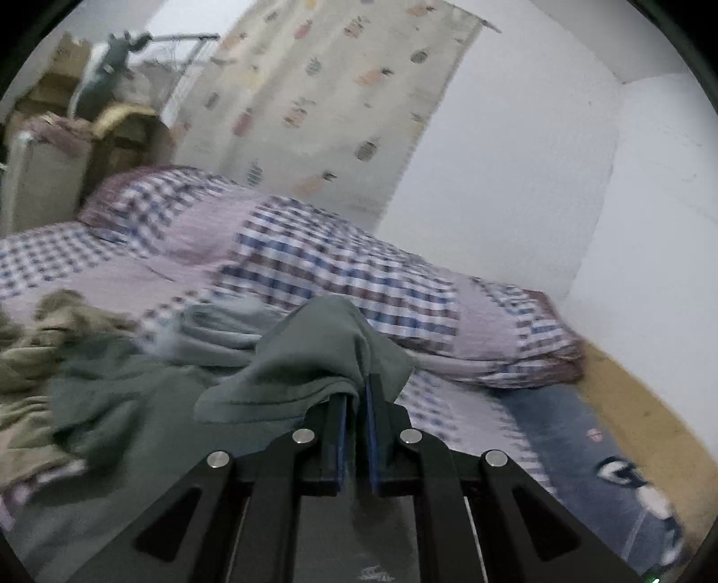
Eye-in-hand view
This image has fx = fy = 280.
Question: Distance from camera to the spot at 578,223 minus distance to the spot at 402,443: what is it?
Answer: 97.0 cm.

Question: Distance from camera to the spot at 573,392 minus distance to the spot at 389,426: what is it?
Answer: 67.0 cm.

Question: Distance from camera to the spot at 389,130 minus distance to the spot at 224,334: what is it?
Answer: 62.5 cm.

Question: What is the distance between the spot at 389,130 and the spot at 573,392, measured point to point?
Answer: 127.6 cm.

Question: I need the actual distance from the spot at 389,426 to the spot at 402,443, not the on-screen one.
Answer: 1.1 cm.

